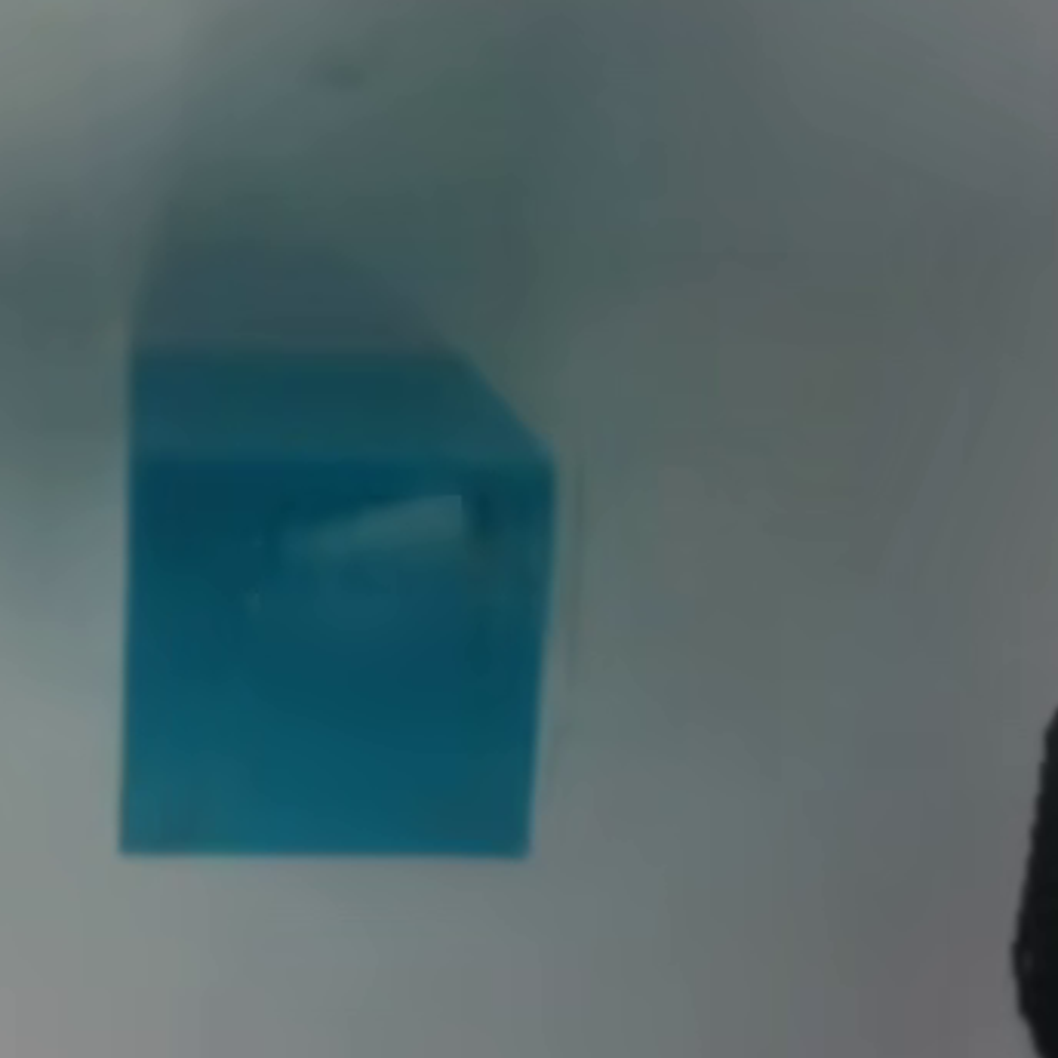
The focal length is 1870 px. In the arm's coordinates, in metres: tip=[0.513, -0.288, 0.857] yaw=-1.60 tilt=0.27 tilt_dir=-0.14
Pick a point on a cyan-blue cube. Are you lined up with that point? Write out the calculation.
Cyan-blue cube: pixel (336, 509)
Where the gripper would land: (261, 596)
Gap right in the picture ≈ 0.007 m
Gap up in the picture ≈ 0.008 m
Picture right, in the arm's axes = (cos(yaw), sin(yaw)) = (cos(-1.60), sin(-1.60)) = (-0.029, -1.000)
Picture up, in the arm's axes = (-sin(yaw), cos(yaw)) = (1.000, -0.029)
Move = gap right × picture right + gap up × picture up = 0.007 × (-0.029, -1.000) + 0.008 × (1.000, -0.029) = (0.008, -0.007) m
Target = tip + move = (0.513, -0.288) + (0.008, -0.007) = (0.521, -0.295) m
Distance to move = √(0.008² + (-0.007)²) = 0.011 m
Lined up (within 0.02 m)? 0.011 < 0.02, so yes
